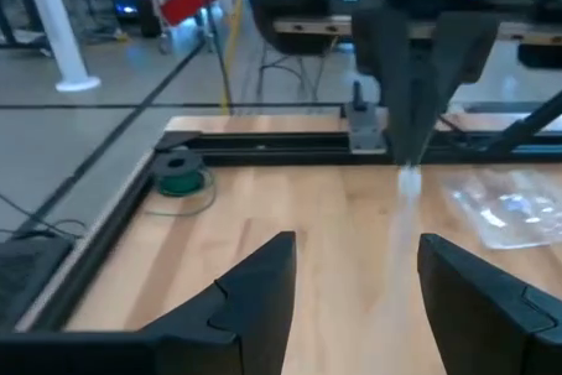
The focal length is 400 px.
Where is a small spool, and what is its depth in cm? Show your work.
Pixel: (180, 175)
Edges: (156, 178), (202, 170)
Size in pixels = √((202 − 156)² + (178 − 170)²) = 47 px
Actual size ≈ 6.0 cm
Depth = focal length × actual size / size in pixels = 400 × 6.0 / 47 = 51.1 cm
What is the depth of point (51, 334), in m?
0.035
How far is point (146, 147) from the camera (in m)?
2.298
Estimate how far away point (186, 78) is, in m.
3.314
